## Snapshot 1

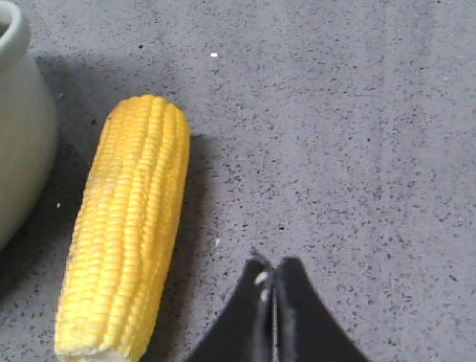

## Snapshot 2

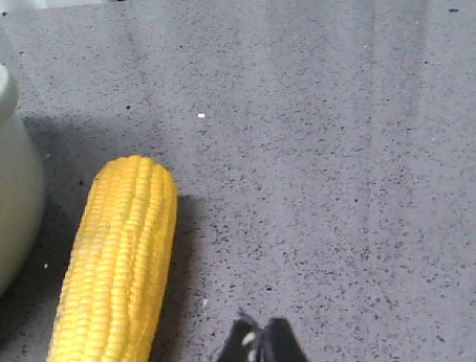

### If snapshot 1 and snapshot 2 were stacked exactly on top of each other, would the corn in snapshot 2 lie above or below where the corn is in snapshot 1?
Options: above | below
below

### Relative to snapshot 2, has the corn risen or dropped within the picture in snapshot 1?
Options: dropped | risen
risen

